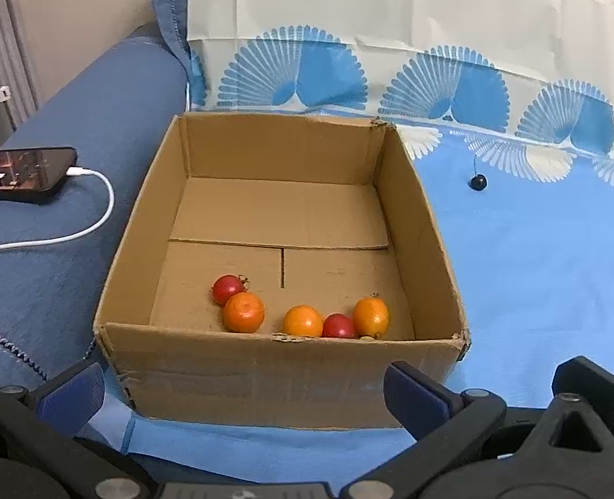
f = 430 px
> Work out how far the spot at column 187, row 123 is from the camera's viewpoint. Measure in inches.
approximately 21 in
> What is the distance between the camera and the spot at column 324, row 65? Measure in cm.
approximately 72 cm
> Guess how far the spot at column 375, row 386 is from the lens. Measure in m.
approximately 0.33 m
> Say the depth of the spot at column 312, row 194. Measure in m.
approximately 0.58 m
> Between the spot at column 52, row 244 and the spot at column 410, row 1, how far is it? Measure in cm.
approximately 68 cm
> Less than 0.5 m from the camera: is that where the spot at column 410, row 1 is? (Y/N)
N
